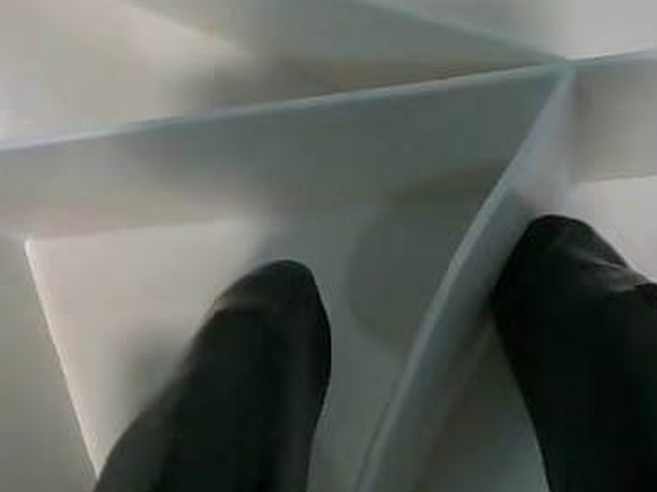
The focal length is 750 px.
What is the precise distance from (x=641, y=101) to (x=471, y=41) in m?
0.03

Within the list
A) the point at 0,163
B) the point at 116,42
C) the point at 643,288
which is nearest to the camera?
the point at 643,288

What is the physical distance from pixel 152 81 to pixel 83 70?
0.082 feet

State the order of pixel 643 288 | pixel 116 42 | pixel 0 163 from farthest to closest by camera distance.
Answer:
pixel 116 42 > pixel 0 163 > pixel 643 288

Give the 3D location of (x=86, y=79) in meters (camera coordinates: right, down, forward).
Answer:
(-0.036, -0.025, 0.108)

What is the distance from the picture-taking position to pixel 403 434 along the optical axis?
0.09 meters

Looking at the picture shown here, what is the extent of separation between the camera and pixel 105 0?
0.14 m

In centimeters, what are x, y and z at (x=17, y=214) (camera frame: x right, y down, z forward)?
(-5.2, -0.5, 12.3)

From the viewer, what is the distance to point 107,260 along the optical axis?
12.8cm

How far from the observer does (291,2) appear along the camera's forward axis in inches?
4.21

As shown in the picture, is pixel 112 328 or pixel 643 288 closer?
pixel 643 288

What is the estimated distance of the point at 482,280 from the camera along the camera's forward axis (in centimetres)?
9.2

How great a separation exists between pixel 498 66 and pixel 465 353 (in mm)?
41

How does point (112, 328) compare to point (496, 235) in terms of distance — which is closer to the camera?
point (496, 235)

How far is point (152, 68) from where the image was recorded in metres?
0.14

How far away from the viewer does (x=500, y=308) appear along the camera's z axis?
0.09 meters

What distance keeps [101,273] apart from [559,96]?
3.16 inches

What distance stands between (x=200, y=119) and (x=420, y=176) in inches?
1.27

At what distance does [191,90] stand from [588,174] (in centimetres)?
6.7

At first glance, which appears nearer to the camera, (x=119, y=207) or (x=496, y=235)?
(x=496, y=235)

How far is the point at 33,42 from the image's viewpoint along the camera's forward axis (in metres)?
0.14

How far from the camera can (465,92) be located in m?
0.09

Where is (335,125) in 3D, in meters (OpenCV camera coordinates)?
(0.001, -0.016, 0.098)
